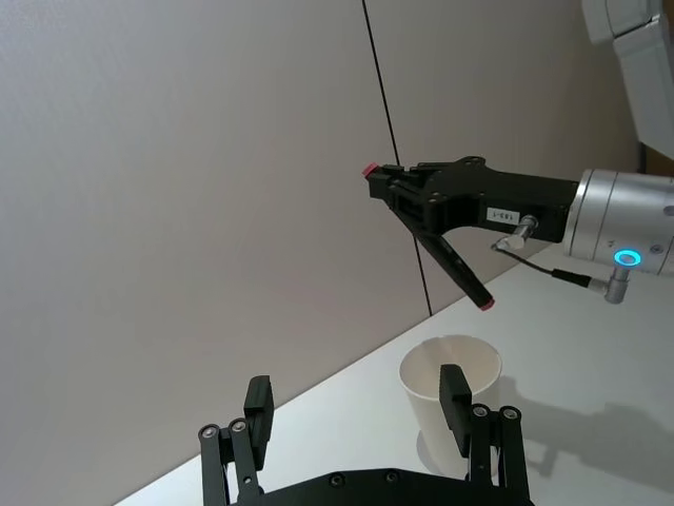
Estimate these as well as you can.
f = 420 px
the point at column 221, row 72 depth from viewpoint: 43.4 cm
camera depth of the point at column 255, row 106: 45.8 cm
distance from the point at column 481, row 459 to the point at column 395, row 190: 20.0 cm
